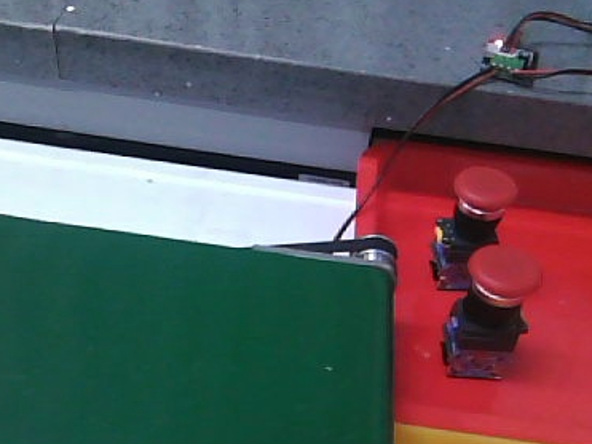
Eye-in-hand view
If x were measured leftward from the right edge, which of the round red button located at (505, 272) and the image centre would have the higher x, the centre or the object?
the centre
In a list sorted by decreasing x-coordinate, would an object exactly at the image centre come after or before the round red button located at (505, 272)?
after
